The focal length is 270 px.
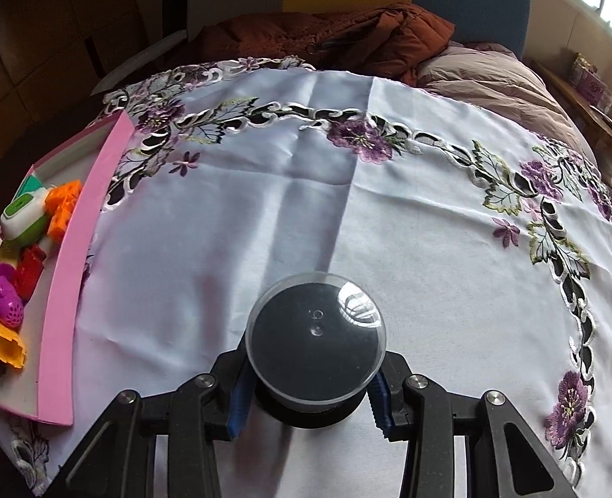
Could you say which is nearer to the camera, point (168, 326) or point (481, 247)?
point (168, 326)

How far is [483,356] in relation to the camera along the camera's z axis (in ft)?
0.418

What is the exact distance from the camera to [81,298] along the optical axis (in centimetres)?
14.0

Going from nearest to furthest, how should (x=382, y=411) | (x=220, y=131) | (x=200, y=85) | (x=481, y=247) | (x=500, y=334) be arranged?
(x=382, y=411), (x=500, y=334), (x=481, y=247), (x=220, y=131), (x=200, y=85)

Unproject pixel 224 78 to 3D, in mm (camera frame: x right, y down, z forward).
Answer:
(-110, -231, 300)

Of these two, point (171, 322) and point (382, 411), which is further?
point (171, 322)

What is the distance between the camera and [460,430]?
61mm

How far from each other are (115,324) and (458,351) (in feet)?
0.686

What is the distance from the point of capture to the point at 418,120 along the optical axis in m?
0.241

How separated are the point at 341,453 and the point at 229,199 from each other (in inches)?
6.74

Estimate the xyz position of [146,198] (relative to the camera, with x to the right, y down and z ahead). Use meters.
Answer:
(-0.126, -0.041, 0.185)

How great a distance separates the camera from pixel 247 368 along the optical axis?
86 mm

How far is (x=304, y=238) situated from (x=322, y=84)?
8.59 inches

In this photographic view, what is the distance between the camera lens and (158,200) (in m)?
0.183

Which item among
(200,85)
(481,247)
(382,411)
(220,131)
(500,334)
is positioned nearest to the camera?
(382,411)

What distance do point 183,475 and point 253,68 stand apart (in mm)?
411

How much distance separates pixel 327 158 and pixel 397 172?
57 millimetres

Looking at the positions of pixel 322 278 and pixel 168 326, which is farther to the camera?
pixel 168 326

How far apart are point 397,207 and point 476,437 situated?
0.153 meters

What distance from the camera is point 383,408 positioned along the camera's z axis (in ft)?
0.229

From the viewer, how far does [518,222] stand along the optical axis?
0.580 ft

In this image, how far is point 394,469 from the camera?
9.7 cm

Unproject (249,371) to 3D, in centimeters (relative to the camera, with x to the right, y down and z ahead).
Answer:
(-2.0, 4.3, 8.8)
